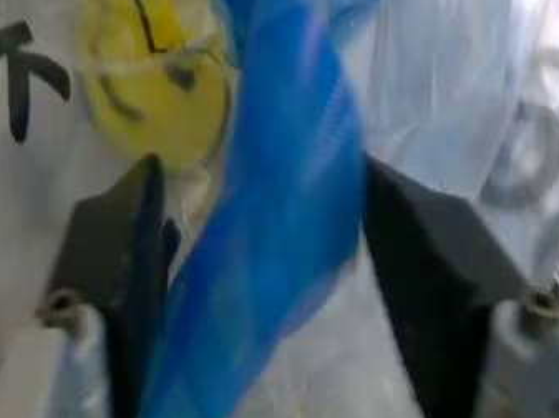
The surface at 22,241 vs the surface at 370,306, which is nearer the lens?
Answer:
the surface at 370,306
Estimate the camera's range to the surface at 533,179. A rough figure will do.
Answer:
around 175 mm
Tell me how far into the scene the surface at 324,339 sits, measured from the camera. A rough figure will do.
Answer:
around 186 mm
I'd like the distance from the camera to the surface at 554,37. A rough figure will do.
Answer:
around 185 mm
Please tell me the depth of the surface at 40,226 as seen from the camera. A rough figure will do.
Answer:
around 226 mm
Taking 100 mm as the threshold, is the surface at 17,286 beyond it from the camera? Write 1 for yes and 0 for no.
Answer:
1
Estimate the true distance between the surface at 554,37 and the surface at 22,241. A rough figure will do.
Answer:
around 211 mm
